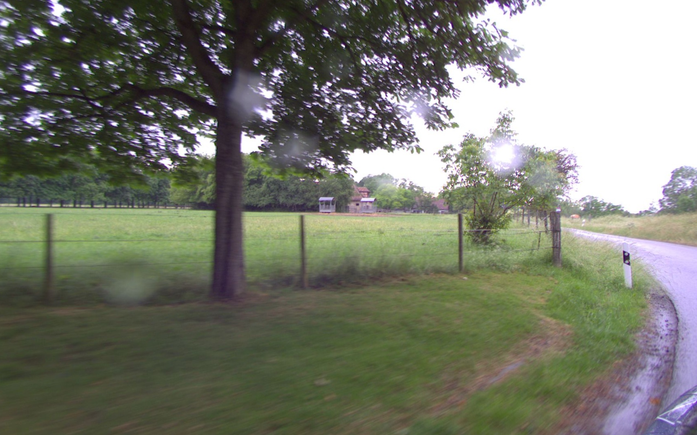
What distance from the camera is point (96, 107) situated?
8.31 m

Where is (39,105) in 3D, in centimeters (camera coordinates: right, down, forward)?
(-615, -215, 801)

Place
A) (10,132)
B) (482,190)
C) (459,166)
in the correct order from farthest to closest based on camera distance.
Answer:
(459,166) > (482,190) > (10,132)

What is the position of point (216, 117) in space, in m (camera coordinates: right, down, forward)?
(-2.13, -1.56, 6.55)

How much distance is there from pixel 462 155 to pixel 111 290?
32.8ft

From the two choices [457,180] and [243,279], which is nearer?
[243,279]

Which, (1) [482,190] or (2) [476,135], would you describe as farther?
(2) [476,135]

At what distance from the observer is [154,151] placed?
927cm

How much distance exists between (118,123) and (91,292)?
15.4 ft

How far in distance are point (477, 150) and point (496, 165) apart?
5.65 ft

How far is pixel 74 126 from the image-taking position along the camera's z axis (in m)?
8.67

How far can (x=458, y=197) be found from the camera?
13.0 m

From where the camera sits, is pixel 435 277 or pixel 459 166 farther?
pixel 459 166

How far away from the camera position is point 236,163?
6.52 metres

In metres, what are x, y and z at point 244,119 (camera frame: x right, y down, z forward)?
(-1.71, -1.56, 6.70)

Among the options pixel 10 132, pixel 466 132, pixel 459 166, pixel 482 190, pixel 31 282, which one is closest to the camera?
pixel 31 282

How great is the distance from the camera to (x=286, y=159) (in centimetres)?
868

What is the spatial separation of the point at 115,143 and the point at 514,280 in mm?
8779

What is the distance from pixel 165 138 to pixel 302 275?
15.6 feet

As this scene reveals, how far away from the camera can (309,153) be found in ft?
29.4

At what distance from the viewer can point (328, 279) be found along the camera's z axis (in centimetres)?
798

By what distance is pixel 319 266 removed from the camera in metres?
8.24

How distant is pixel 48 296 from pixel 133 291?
3.95 ft
